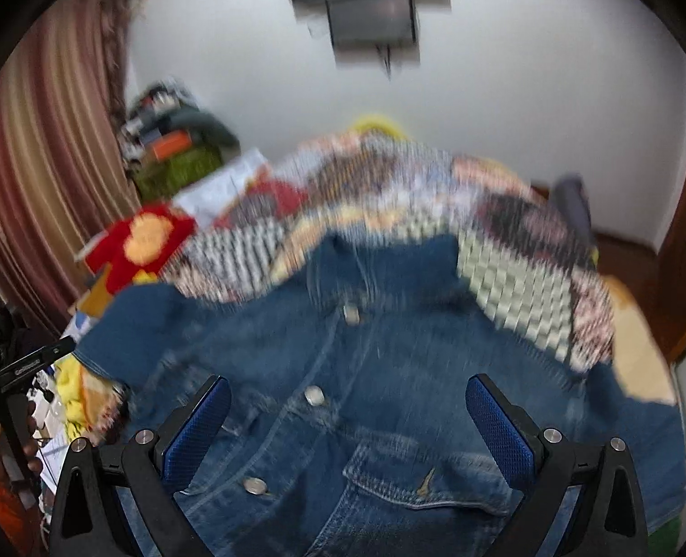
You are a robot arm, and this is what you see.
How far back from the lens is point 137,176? Approx. 126.9 cm
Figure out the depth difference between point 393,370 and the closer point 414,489 Approx. 9.8 cm
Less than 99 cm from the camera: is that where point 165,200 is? Nope
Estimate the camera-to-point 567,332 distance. Approx. 24.6 cm
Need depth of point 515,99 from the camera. Approx. 96.8 cm
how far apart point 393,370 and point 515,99 Approx. 146.1 cm
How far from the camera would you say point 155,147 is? Approx. 108.2 cm
